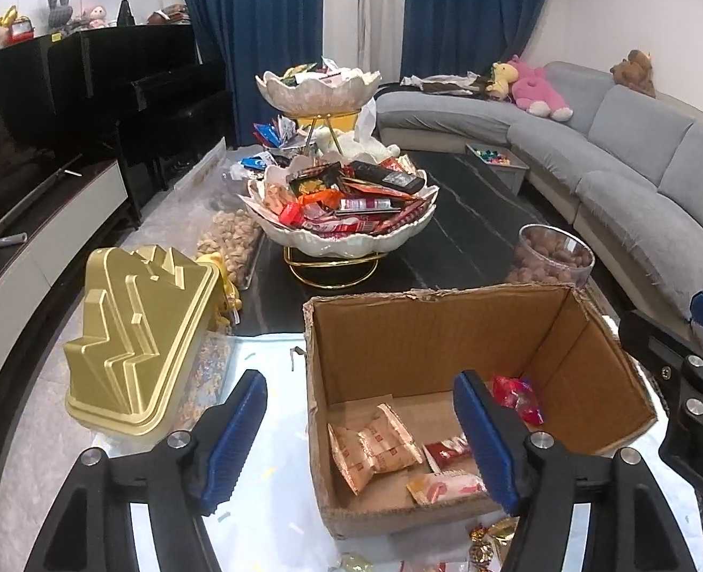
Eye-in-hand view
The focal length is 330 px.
Could you estimate how far pixel column 162, row 237 is from the camera?
The depth is 1338 mm.
Could you estimate how far pixel column 552, row 310 is from the camera?
The depth is 261 mm.
Could you estimate how far pixel column 271, row 316 is from the camera?
The depth is 428 mm.
Could you estimate how far pixel column 447, row 510 is from the camera?
The depth is 138 mm.
Could you estimate how far pixel column 273, row 51 is from the camera?
The depth is 1869 mm.
Could you estimate how far pixel column 611, row 387 is from the camera?
The depth is 193 mm.
Need depth of pixel column 283, row 564 from the camera.
Around 200 mm.
So how far is pixel column 447, row 510 from pixel column 162, row 237?
About 1555 mm apart.
